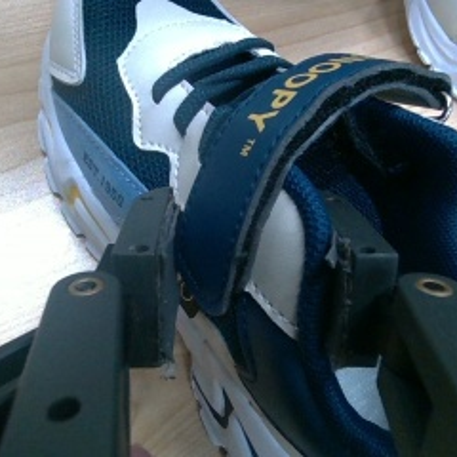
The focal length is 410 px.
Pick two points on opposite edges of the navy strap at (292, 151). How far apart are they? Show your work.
Actual size ≈ 6.6 cm
Edge pixels: (177, 258), (390, 61)
Size in the image = sqrt((390 - 177)^2 + (258 - 61)^2) = 290 px
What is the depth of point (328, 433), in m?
0.085
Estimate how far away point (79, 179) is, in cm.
13.7
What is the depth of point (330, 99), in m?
0.087
